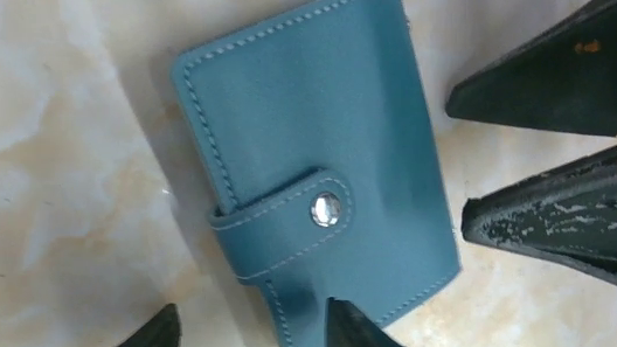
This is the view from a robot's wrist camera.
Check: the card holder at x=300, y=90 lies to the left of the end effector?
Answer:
no
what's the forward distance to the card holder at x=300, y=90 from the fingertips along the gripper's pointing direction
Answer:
3.7 centimetres
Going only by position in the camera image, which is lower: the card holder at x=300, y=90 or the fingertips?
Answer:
the fingertips
